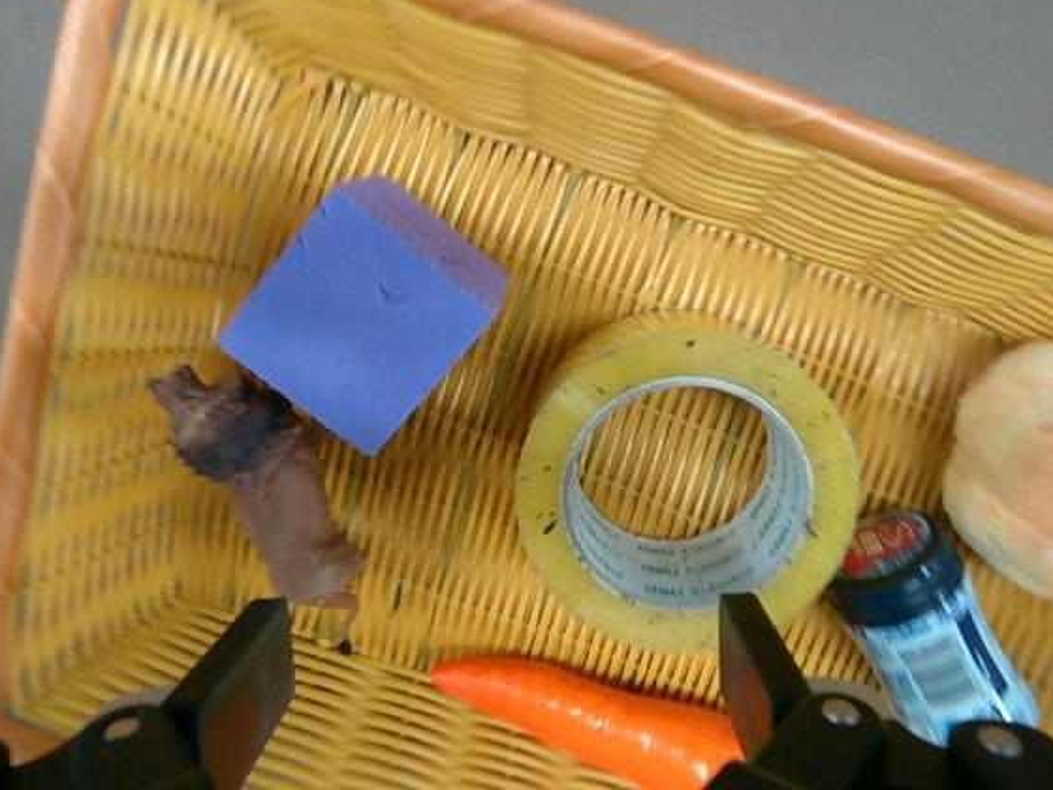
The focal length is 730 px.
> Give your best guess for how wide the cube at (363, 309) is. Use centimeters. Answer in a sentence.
The true width of the cube at (363, 309) is 5.8 cm.
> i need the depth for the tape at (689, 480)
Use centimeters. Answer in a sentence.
The tape at (689, 480) appears at a camera distance of 28.4 cm.
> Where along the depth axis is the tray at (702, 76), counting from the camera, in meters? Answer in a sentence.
From the viewpoint of this photo, the tray at (702, 76) is 0.195 m away.
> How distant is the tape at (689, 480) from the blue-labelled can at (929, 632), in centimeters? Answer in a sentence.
Measured in 3D, the distance from the blue-labelled can at (929, 632) to the tape at (689, 480) is 9.5 cm.
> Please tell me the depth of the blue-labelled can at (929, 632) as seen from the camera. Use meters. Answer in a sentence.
From where the picture was taken, the blue-labelled can at (929, 632) is about 0.242 m away.
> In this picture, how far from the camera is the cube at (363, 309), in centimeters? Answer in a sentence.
The camera sees the cube at (363, 309) at a depth of 21.2 cm.
